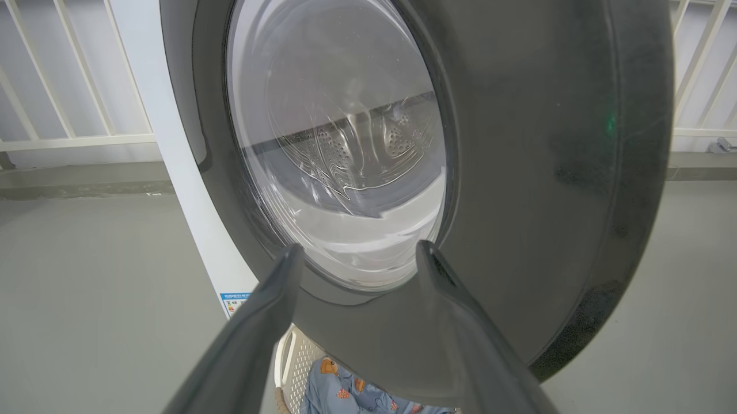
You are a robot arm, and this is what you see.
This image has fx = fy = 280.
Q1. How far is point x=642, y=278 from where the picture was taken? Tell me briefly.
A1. The picture puts point x=642, y=278 at a depth of 740mm.

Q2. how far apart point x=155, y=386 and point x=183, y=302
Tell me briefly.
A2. Taking depth into account, point x=155, y=386 and point x=183, y=302 are 213mm apart.

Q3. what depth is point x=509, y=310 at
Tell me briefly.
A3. Along the camera's viewing axis, point x=509, y=310 is 147mm out.

